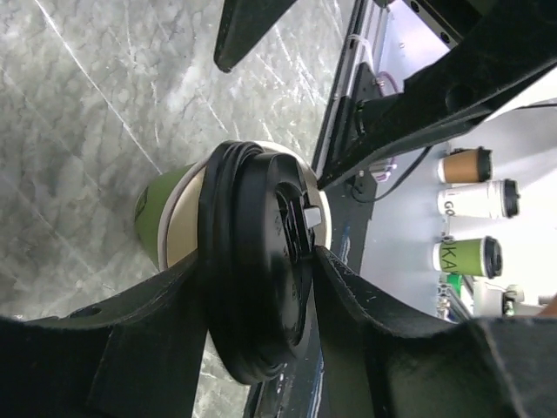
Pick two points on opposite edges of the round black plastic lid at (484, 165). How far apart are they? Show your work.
Physical size ≈ 7.5 cm
Endpoints: (484, 149), (484, 181)
Size in the image = 181 − 149 = 32 px
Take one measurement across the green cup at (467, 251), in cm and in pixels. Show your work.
Physical size ≈ 7.2 cm
Endpoints: (467, 239), (467, 274)
Size in the image = 274 − 239 = 35 px
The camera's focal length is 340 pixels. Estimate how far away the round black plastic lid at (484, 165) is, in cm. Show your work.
Depth = focal length × physical size ÷ size in the image = 340 × 7.5 ÷ 32 = 79.7 cm
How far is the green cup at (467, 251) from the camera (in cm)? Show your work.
Depth = focal length × physical size ÷ size in the image = 340 × 7.2 ÷ 35 = 69.9 cm
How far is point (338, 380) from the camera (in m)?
0.088
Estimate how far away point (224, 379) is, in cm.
27.6
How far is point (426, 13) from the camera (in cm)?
14.8
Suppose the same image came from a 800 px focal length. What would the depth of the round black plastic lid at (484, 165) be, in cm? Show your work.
Depth = focal length × physical size ÷ size in the image = 800 × 7.5 ÷ 32 = 187.5 cm
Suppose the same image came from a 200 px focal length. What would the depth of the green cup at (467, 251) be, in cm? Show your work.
Depth = focal length × physical size ÷ size in the image = 200 × 7.2 ÷ 35 = 41.1 cm
